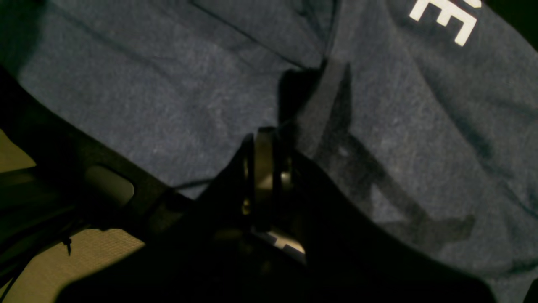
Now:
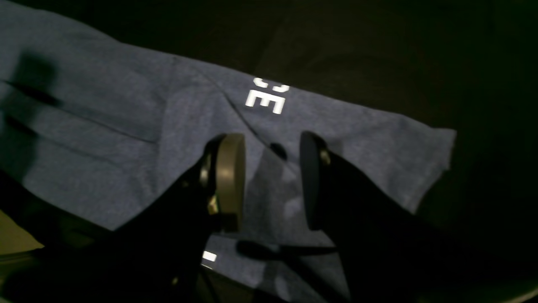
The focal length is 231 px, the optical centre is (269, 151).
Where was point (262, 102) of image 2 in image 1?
[439, 17]
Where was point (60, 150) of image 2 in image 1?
[76, 33]
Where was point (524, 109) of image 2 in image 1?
out of view
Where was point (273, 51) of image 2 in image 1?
out of view
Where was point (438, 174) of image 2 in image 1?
out of view
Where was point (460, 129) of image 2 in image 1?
out of view
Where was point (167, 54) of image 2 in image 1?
out of view
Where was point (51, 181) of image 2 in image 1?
[64, 83]
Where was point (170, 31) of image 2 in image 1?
out of view
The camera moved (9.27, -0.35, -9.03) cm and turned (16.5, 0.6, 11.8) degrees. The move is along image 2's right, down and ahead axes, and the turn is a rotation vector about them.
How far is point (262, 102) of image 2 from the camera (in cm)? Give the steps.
Match in image 1: (439, 17)
Lens distortion: small
With the camera's turn undone = (439, 17) rotated by (-16.5, -0.6, -11.8) degrees = (394, 69)
Parallax in x = 394 - 262 = 132 px
Pixels from centre = 394 - 269 = 125 px
Depth = (focal length * move right - pixels from centre * move ahead) / parallax = (231 * 9.27 - 125 * (-9.03)) / 132 = (2141.37 - (-1128.75)) / 132 = 3270.12 / 132 = 24.8 cm
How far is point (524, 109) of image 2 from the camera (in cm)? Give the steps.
Match in image 1: out of view, so can't triangulate
Depth ≈ 24.7 cm
